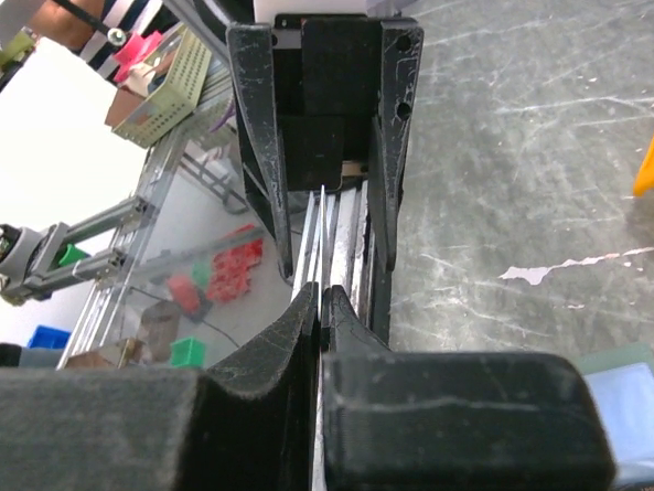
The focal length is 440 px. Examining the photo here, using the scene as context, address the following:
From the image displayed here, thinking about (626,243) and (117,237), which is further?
(117,237)

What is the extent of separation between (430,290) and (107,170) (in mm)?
2335

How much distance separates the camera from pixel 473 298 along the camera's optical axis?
365mm

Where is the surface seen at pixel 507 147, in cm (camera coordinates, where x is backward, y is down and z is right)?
(-42.2, -9.8, 18.0)

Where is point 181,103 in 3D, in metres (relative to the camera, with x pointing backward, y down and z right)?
(-0.926, -0.304, -0.310)

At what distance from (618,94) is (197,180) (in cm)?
63.8

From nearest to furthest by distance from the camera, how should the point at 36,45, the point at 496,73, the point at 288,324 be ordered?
the point at 288,324
the point at 496,73
the point at 36,45

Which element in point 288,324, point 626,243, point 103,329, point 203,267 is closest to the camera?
point 288,324

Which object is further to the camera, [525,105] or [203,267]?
[203,267]

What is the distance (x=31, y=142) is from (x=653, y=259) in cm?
249.9

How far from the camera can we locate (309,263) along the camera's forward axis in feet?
1.636

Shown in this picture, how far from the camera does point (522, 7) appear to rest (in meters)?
0.514

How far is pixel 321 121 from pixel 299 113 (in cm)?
1.2

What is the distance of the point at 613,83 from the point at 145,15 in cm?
150.7

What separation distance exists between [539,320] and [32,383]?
346 mm

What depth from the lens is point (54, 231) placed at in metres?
0.933

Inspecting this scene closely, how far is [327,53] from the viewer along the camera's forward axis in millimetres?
212

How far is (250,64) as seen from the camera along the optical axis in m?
0.202

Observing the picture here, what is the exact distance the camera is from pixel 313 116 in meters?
0.225

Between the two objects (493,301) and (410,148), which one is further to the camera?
(410,148)

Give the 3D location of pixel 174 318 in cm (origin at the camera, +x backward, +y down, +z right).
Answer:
(-60.4, 10.0, -20.9)

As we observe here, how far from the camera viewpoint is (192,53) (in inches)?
38.89

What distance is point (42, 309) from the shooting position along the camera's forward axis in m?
1.932
